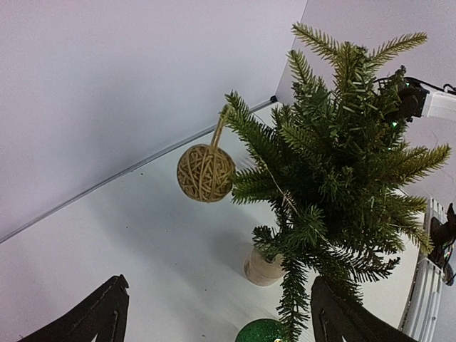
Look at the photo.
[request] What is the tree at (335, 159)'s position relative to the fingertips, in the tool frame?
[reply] 9.3 centimeters to the right / 1.5 centimeters up / 10.7 centimeters forward
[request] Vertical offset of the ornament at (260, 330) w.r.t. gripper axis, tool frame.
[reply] 19.0 centimeters down
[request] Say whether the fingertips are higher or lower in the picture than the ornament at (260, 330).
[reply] higher
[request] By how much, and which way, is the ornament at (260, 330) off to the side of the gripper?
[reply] 4.6 centimeters to the right
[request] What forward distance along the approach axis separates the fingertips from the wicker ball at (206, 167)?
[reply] around 12.6 centimeters
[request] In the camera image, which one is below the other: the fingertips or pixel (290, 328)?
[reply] pixel (290, 328)
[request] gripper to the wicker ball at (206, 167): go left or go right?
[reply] left
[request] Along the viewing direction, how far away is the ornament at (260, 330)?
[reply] around 24.0 centimeters
